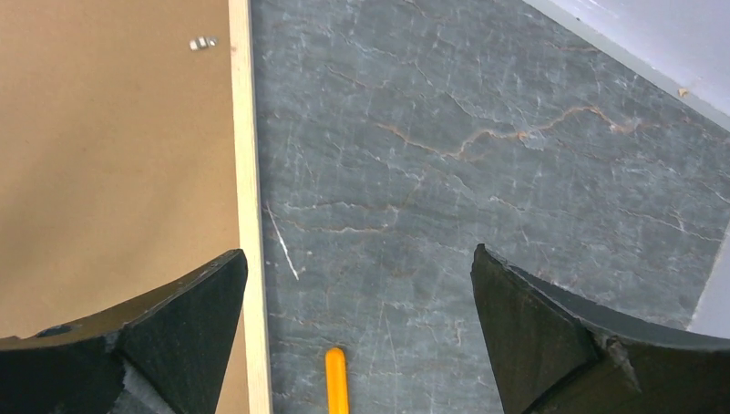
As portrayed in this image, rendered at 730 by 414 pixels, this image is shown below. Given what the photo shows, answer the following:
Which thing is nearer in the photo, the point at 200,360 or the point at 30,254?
the point at 200,360

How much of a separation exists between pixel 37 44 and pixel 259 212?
0.739ft

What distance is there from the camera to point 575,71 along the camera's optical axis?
15.10 inches

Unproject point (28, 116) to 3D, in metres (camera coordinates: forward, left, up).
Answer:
(0.309, 0.267, 0.072)

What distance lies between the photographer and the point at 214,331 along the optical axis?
0.380 ft

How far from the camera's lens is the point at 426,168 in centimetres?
35.3

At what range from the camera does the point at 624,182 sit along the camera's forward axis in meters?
0.379

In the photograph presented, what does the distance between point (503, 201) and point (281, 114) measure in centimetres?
21.3

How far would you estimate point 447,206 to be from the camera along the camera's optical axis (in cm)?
35.2

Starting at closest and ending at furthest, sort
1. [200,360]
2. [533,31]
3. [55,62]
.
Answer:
[200,360] < [55,62] < [533,31]

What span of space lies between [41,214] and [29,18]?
0.529 ft

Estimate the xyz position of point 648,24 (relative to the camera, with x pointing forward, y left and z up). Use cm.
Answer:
(36.7, -26.3, 17.0)

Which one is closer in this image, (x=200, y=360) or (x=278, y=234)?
(x=200, y=360)

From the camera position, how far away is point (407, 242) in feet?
1.130

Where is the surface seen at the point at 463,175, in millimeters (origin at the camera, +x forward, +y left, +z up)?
(357, -89, 28)

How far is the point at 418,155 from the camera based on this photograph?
35.3 cm

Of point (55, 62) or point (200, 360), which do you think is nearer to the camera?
point (200, 360)

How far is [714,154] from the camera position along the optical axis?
396mm

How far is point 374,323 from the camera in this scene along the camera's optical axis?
1.092 feet

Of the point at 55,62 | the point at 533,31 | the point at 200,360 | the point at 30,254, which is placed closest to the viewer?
the point at 200,360

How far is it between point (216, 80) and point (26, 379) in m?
0.321

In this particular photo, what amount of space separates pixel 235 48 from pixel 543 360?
0.328 meters

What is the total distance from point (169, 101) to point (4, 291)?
0.189m
